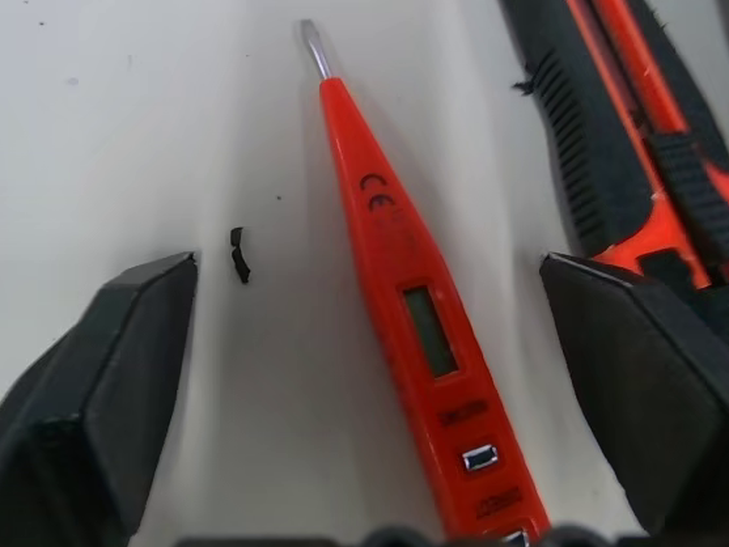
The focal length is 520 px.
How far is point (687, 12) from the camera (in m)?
0.126
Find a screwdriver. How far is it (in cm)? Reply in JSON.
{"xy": [467, 446], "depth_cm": 8.6}
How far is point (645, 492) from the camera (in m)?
0.069
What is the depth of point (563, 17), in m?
0.112
